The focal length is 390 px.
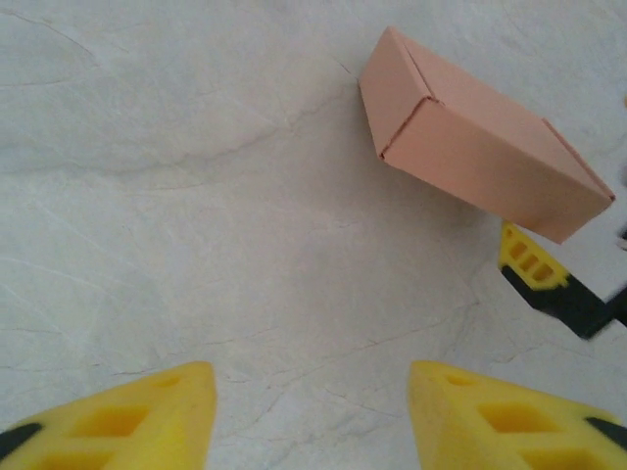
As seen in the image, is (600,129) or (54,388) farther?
(600,129)

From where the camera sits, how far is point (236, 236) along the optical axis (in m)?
0.23

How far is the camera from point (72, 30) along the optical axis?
8.13 inches

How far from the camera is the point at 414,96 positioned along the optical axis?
191 millimetres

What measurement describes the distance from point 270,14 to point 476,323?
0.27 m

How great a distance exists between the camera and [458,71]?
0.26 metres

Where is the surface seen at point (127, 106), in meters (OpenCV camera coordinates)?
(-0.100, -0.072, 0.213)

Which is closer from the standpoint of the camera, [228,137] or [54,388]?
[54,388]

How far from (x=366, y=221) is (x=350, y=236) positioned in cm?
1.7

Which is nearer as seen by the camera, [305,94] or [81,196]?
[81,196]

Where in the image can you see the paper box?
(480, 158)

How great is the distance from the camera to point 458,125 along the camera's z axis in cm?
19.5

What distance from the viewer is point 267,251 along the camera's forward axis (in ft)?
0.77

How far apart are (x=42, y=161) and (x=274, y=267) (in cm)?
13.4

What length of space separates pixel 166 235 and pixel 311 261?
3.46 inches

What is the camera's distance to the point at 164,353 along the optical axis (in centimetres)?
20.2

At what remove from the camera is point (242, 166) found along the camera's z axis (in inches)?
9.23

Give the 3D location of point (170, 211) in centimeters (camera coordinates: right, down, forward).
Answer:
(-7.6, -1.4, 21.4)
